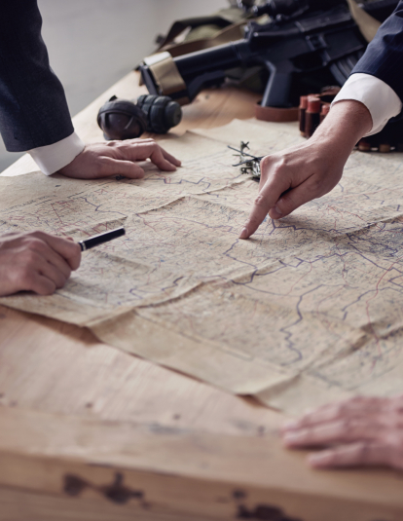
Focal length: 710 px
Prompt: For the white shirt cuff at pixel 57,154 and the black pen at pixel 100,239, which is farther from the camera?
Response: white shirt cuff

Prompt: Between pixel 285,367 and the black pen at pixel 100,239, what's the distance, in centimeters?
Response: 30.9

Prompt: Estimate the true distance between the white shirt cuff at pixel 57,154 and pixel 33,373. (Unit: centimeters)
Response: 52.9

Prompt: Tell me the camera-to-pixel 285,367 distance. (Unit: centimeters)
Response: 76.1

